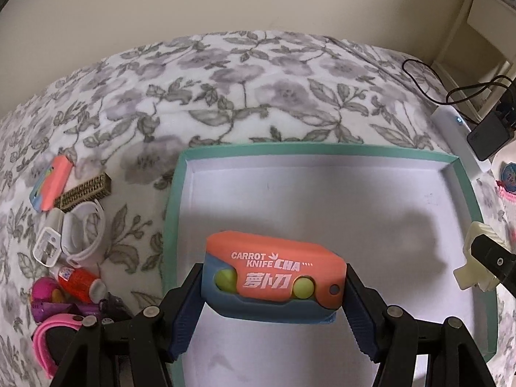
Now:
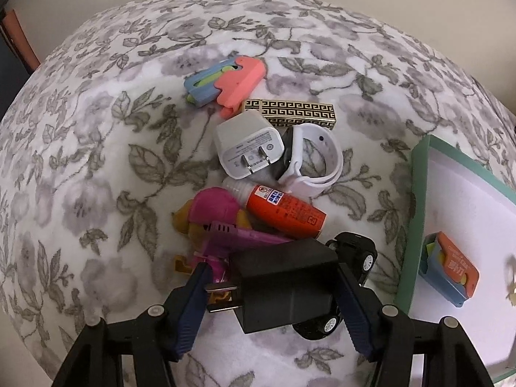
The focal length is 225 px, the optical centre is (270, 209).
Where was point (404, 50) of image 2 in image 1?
[219, 53]
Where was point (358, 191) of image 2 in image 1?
[131, 245]
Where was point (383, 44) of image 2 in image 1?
[191, 61]
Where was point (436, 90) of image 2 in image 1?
[250, 78]
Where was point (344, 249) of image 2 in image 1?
[104, 306]
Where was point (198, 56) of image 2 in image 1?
[42, 163]
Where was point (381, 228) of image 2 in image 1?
[156, 274]
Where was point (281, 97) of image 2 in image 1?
[81, 180]
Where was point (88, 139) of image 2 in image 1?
[1, 254]
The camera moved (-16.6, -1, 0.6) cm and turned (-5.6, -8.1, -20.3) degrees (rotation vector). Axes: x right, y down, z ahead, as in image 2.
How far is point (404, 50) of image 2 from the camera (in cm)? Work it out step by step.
Match in image 1: (219, 53)
Lens distortion: too large to triangulate
Estimated depth ≈ 24.5 cm
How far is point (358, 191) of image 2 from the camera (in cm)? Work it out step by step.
Match in image 1: (131, 245)
Lens distortion: too large to triangulate
Estimated depth ≈ 17.3 cm
